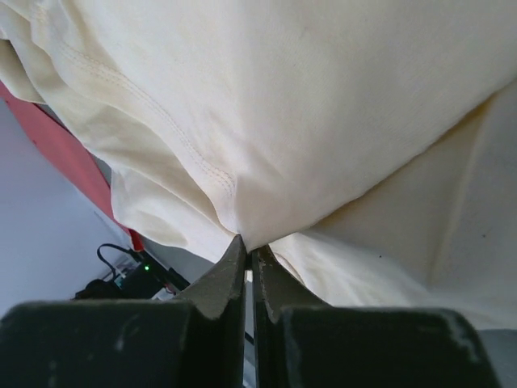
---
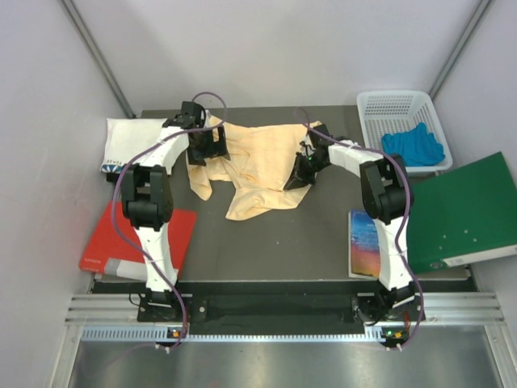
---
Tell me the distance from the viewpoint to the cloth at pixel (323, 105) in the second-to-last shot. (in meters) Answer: 0.085 meters.
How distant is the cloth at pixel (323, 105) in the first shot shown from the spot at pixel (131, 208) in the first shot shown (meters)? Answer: 0.174 meters.
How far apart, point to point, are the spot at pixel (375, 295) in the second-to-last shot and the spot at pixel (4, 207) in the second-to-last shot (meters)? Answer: 0.778 meters.
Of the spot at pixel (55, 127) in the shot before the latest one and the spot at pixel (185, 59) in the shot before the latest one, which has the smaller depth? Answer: The spot at pixel (185, 59) in the shot before the latest one.
